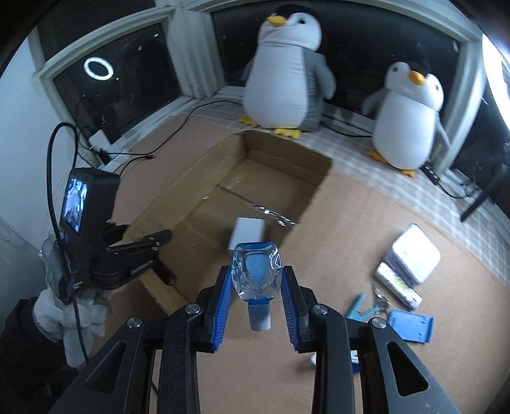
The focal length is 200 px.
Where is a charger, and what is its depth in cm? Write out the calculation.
Location: (249, 231)
Edge pixels: (231, 233), (263, 236)
Size in the image = sqrt((263 - 231)^2 + (236 - 233)^2) = 32 px
True size: about 3.9 cm
Distance = focal length * true size / size in the image = 200 * 3.9 / 32 = 24.4 cm
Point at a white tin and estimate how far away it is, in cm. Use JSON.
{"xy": [414, 252], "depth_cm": 19.4}
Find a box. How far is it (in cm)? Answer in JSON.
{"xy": [198, 178], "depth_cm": 28.1}
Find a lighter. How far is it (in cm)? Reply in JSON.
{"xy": [398, 288], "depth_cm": 18.7}
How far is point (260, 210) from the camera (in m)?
0.279
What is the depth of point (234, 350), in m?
0.188
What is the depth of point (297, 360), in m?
0.174
